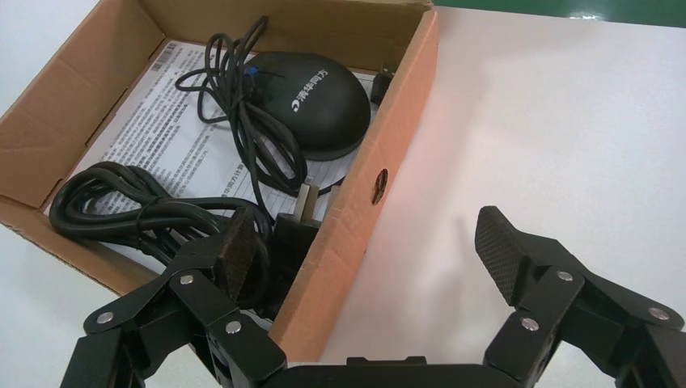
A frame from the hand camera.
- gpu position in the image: Gpu not found
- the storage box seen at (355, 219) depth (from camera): 156 millimeters
